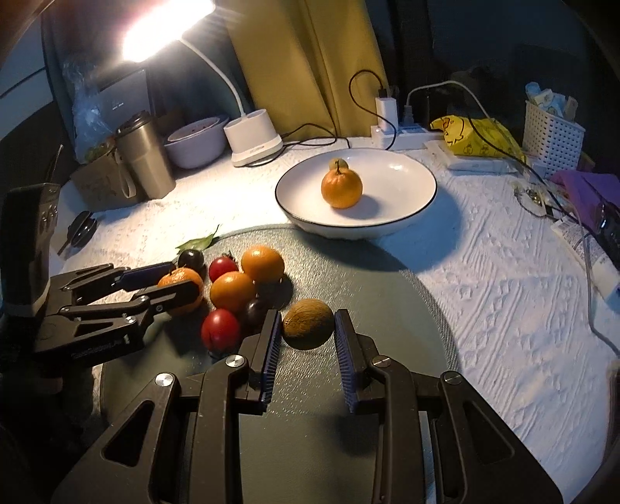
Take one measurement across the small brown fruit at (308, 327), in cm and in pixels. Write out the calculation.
Physical size ≈ 2.6 cm
Edge pixels: (308, 298), (308, 350)
Size in pixels = 350 - 298 = 52 px
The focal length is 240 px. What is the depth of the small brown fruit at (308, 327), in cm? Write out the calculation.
Distance = focal length · physical size / size in pixels = 240 · 2.6 / 52 = 12.0 cm
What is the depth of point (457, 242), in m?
0.19
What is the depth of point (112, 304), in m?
0.11
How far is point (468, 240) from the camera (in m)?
0.19
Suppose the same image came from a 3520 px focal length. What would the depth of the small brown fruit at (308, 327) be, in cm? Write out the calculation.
Distance = focal length · physical size / size in pixels = 3520 · 2.6 / 52 = 176.0 cm
